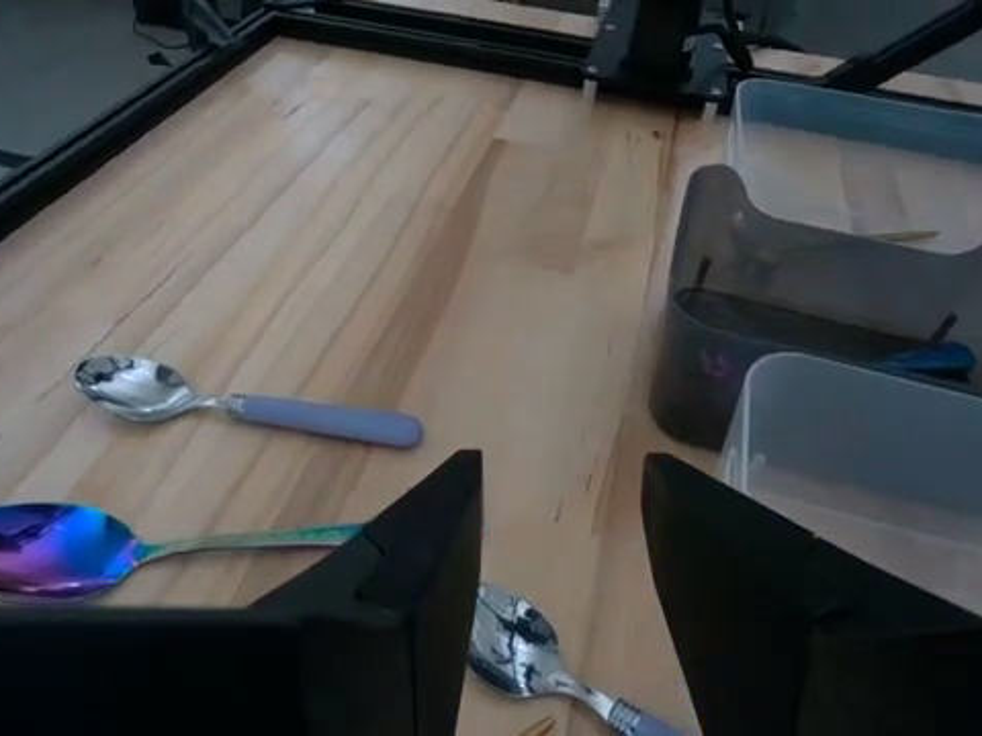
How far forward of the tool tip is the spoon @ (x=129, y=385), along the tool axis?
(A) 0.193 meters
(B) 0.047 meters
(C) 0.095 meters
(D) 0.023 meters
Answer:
(A) 0.193 meters
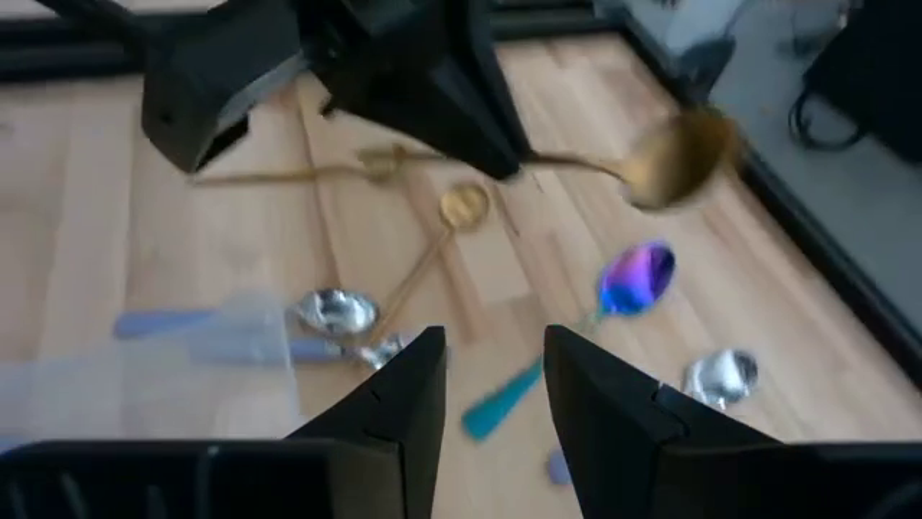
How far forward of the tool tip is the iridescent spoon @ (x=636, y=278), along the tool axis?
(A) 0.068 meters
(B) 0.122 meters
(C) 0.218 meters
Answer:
(C) 0.218 meters
